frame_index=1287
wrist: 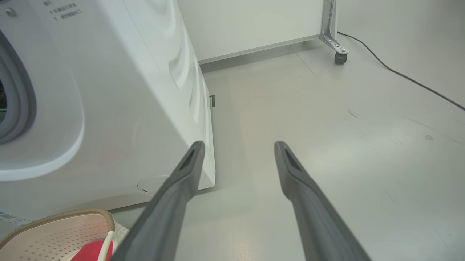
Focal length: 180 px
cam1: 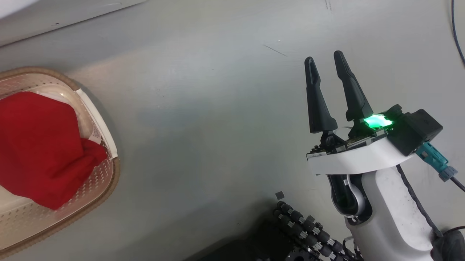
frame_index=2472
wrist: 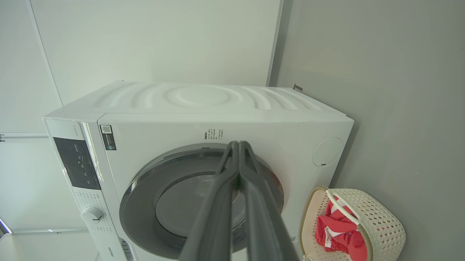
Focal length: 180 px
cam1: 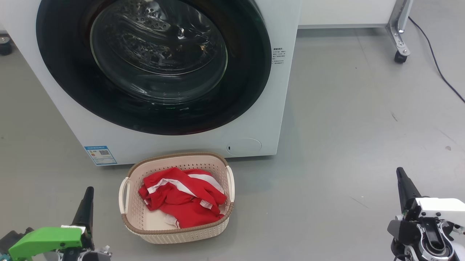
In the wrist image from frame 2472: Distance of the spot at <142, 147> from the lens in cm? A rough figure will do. 41 cm
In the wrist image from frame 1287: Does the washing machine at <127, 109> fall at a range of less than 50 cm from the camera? yes
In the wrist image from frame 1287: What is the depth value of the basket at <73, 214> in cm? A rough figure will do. 34 cm
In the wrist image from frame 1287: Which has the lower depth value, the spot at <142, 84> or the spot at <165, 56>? the spot at <142, 84>
